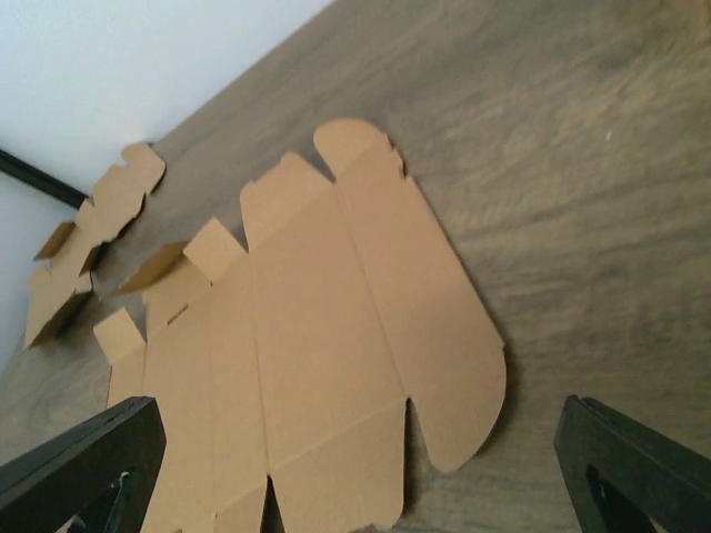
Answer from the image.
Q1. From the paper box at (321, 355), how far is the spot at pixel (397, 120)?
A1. The actual distance between the paper box at (321, 355) and the spot at pixel (397, 120) is close to 17.1 centimeters.

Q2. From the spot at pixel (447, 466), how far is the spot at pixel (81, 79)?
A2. The actual distance between the spot at pixel (447, 466) and the spot at pixel (81, 79) is close to 73.9 centimeters.

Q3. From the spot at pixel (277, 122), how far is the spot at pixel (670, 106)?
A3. The actual distance between the spot at pixel (277, 122) and the spot at pixel (670, 106) is close to 33.6 centimeters.

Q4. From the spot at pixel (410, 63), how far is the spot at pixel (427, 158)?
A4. The actual distance between the spot at pixel (410, 63) and the spot at pixel (427, 158) is close to 10.5 centimeters.

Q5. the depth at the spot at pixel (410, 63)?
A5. From where the picture was taken, the spot at pixel (410, 63) is about 32.6 centimeters away.

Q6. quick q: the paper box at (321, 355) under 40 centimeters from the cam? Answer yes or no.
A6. Yes.

